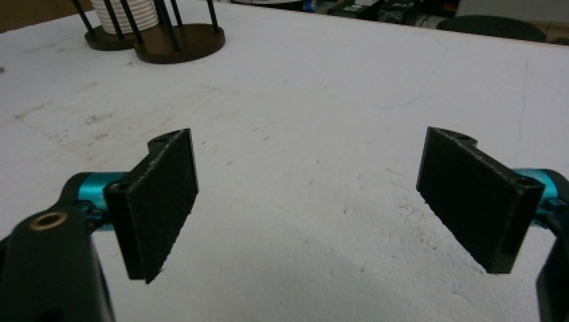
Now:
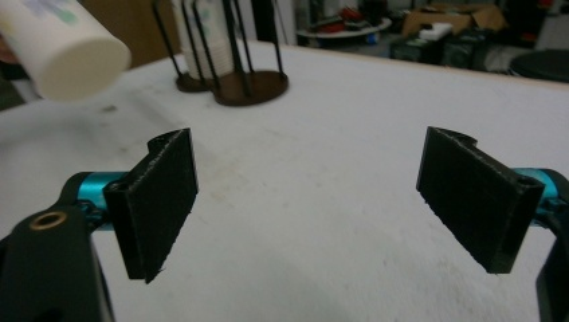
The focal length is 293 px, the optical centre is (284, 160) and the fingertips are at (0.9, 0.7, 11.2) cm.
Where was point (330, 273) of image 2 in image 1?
[287, 229]
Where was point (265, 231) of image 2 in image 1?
[208, 192]
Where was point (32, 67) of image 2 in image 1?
out of view
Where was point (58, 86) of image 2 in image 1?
out of view
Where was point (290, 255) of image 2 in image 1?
[240, 216]
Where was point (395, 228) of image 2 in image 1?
[351, 176]
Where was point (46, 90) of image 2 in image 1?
out of view
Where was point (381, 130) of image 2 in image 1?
[330, 81]
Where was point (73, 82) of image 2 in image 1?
out of view
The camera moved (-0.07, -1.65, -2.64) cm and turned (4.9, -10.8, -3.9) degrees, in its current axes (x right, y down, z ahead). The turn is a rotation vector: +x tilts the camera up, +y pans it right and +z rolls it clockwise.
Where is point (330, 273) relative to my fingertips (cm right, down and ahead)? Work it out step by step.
Same point in image 1: (287, 229)
Lens distortion: small
Without the rotation = (287, 229) rotated by (-4.9, 10.8, 3.9) degrees = (338, 260)
Disparity in y = 260 - 273 = -13 px
Pixels from centre = 260 - 160 = 100 px
Depth = (focal length * move down - pixels from centre * move ahead) / disparity = (293 * (-1.65) - 100 * (-2.64)) / (-13) = (-483.45 - (-264)) / (-13) = -219.45 / (-13) = 16.9 cm
Right of the camera = (x - centre x) * depth / focal length = (330 - 284) * 16.9 / 293 = 2.7 cm
Down from the camera = (y - centre y) * depth / focal length = (273 - 160) * 16.9 / 293 = 6.5 cm
From the fingertips = (right, down, depth) - fingertips = (2.7, 6.5, 16.9) - (0.9, 0.7, 11.2) = (1.8, 5.8, 5.7) cm
Would closing now pinch that exact spot? no
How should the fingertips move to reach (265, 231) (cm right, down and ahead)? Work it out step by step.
Same point in image 1: (208, 192)
Lens distortion: small
Without the rotation = (208, 192) rotated by (-4.9, 10.8, 3.9) degrees = (261, 213)
Disparity in y = 213 - 231 = -18 px
Pixels from centre = 213 - 160 = 53 px
Depth = (focal length * move down - pixels from centre * move ahead) / disparity = (293 * (-1.65) - 53 * (-2.64)) / (-18) = (-483.45 - (-139.92)) / (-18) = -343.53 / (-18) = 19.1 cm
Right of the camera = (x - centre x) * depth / focal length = (265 - 284) * 19.1 / 293 = -1.2 cm
Down from the camera = (y - centre y) * depth / focal length = (231 - 160) * 19.1 / 293 = 4.6 cm
From the fingertips = (right, down, depth) - fingertips = (-1.2, 4.6, 19.1) - (0.9, 0.7, 11.2) = (-2.1, 3.9, 7.9) cm
Would closing now pinch that exact spot? no
